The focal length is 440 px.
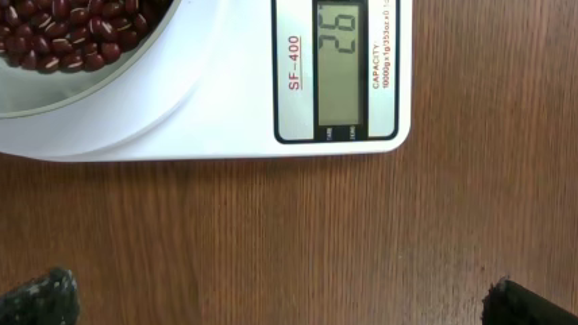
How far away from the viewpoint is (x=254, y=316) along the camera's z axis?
0.225m

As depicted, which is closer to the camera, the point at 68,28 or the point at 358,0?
the point at 68,28

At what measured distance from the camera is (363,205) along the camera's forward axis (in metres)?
0.219

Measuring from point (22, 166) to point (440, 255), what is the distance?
21.0 cm

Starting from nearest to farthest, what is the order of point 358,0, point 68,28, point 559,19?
point 68,28 → point 358,0 → point 559,19

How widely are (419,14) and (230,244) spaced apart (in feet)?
0.473

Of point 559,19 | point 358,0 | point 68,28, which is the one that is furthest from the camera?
point 559,19

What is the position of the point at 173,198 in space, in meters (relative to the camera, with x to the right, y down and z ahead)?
(-0.056, 0.018, 0.213)

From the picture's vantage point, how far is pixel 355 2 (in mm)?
185

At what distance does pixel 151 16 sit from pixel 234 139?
2.31 inches

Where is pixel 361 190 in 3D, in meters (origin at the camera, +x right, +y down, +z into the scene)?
(0.035, 0.014, 0.217)

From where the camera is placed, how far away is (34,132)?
16.8 centimetres

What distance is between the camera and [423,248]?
0.734 feet

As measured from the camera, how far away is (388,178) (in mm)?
217

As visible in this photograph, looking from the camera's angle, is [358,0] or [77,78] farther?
[358,0]

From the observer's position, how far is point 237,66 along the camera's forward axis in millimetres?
181

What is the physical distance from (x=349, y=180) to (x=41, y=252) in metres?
0.155

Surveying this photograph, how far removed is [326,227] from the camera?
0.720 feet

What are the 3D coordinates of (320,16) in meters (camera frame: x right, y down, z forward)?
(0.013, -0.062, 0.184)

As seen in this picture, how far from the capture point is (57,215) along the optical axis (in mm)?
212

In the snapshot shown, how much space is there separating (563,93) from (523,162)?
3.9 cm

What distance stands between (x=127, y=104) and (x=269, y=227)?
91 millimetres

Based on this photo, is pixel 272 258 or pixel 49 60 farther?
pixel 272 258
